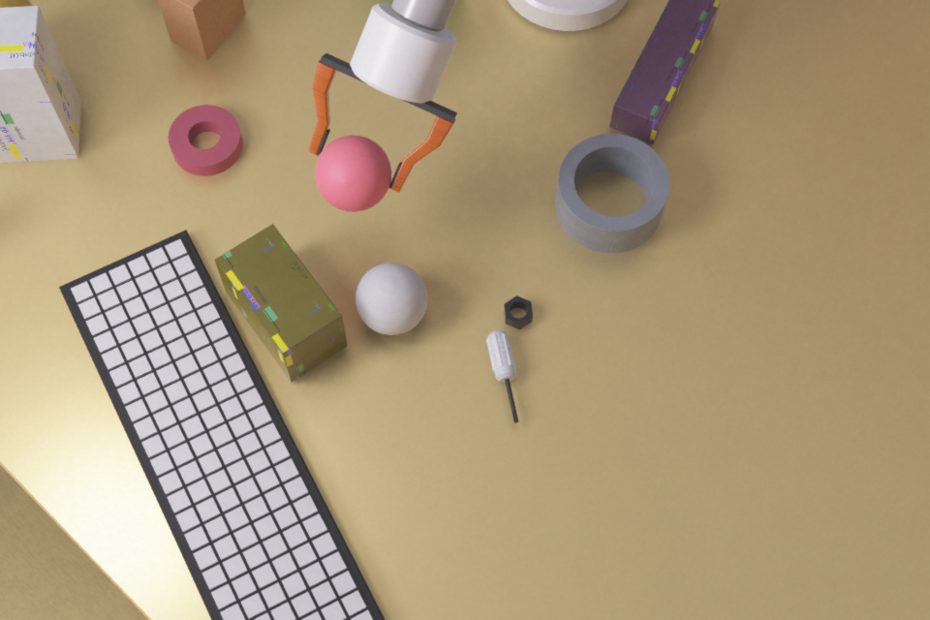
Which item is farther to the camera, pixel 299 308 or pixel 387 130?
pixel 387 130

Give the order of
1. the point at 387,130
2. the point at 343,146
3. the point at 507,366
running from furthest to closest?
1. the point at 387,130
2. the point at 507,366
3. the point at 343,146

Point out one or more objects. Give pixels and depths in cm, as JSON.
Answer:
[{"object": "ball", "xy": [353, 173], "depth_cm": 115.4}]

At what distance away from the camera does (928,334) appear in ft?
4.204

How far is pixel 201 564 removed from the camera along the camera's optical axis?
1.167 meters

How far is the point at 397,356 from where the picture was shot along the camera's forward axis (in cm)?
126.6

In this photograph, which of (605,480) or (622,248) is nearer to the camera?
(605,480)

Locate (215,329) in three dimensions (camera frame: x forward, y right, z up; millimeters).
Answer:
(1257, -230, -18)

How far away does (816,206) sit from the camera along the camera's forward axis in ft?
4.383

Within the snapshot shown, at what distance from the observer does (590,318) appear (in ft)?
4.213

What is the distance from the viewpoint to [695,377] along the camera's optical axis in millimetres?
1261

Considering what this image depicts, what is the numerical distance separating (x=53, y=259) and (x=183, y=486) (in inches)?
10.72

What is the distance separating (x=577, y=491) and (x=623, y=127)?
37.8 cm

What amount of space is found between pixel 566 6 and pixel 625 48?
77 mm

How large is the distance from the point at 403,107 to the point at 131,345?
364 mm

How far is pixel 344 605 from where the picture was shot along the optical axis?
3.789 feet

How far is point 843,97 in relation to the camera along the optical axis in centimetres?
138.8

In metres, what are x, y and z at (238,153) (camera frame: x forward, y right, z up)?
(1.347, -0.224, 0.155)
